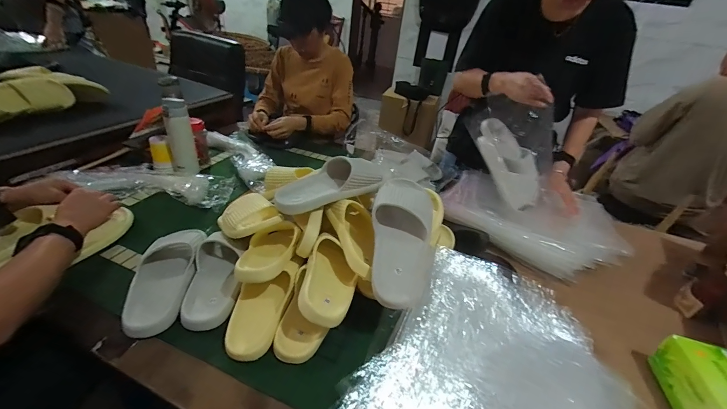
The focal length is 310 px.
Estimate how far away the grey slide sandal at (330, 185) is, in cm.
66.2
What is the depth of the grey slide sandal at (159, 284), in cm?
59.3
